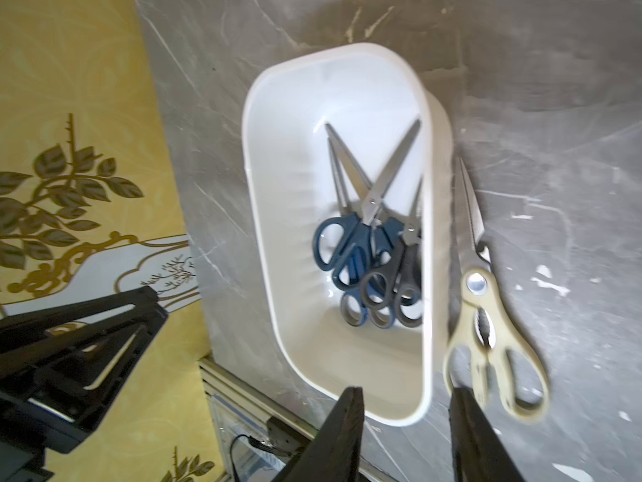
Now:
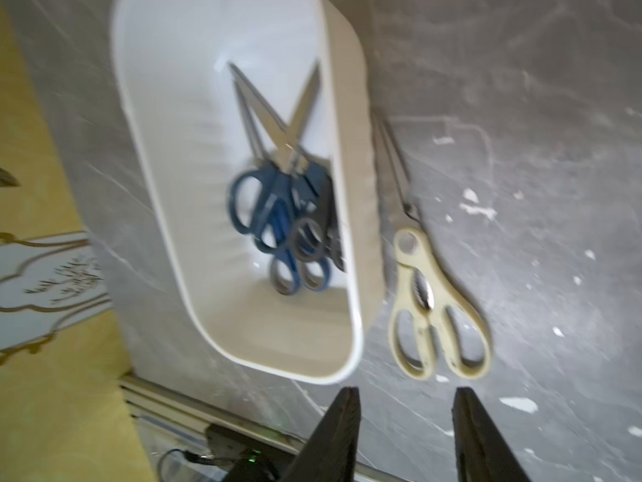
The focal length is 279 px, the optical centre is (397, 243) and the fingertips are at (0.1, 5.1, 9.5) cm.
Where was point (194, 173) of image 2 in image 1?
[290, 216]
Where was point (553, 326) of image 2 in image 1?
[620, 410]
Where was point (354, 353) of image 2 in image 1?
[424, 401]
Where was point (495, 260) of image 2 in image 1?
[562, 333]
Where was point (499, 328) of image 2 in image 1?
[561, 396]
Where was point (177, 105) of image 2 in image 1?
[282, 156]
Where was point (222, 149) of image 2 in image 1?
[312, 195]
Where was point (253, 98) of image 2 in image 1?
[344, 154]
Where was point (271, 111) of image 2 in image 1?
[358, 168]
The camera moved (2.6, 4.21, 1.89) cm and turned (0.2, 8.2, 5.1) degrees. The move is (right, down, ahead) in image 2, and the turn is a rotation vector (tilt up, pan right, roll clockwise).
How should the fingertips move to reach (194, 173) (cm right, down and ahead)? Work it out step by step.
Same point in image 1: (290, 216)
Lens distortion: small
Without the rotation = (290, 216) rotated by (-0.2, -8.2, -5.1) degrees = (239, 227)
Disparity in y = 227 - 173 = 54 px
Pixels from centre = 227 - 243 = -16 px
Depth = (focal length * move down - pixels from centre * move ahead) / disparity = (279 * 4.21 - (-16) * 1.89) / 54 = (1174.59 - (-30.24)) / 54 = 1204.83 / 54 = 22.3 cm
Right of the camera: about -16.4 cm
Down from the camera: about -5.2 cm
Offset = (right, down, depth) - fingertips = (-16.4, -5.2, 22.3) - (0.1, 5.1, 9.5) = (-16.5, -10.3, 12.8) cm
Between the fingers? no
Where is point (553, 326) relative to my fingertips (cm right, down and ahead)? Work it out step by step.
Same point in image 1: (620, 410)
Lens distortion: small, but non-square pixels can throw off triangulation
Estimated depth: about 19.8 cm
Right of the camera: about 11.0 cm
Down from the camera: about 5.5 cm
Offset = (right, down, depth) - fingertips = (11.0, 5.5, 19.8) - (0.1, 5.1, 9.5) = (10.9, 0.4, 10.3) cm
Between the fingers? no
